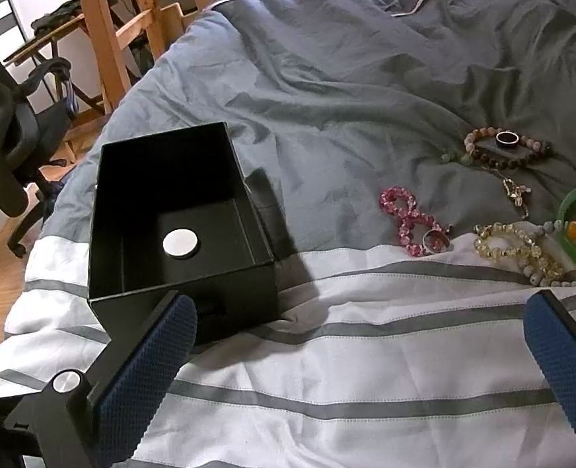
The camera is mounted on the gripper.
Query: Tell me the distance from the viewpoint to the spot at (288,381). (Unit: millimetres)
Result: 234 mm
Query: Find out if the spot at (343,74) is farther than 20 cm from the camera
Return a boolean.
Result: true
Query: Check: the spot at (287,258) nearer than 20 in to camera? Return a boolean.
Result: true
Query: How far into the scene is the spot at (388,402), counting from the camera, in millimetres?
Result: 204 mm
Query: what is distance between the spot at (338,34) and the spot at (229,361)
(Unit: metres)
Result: 0.400 m
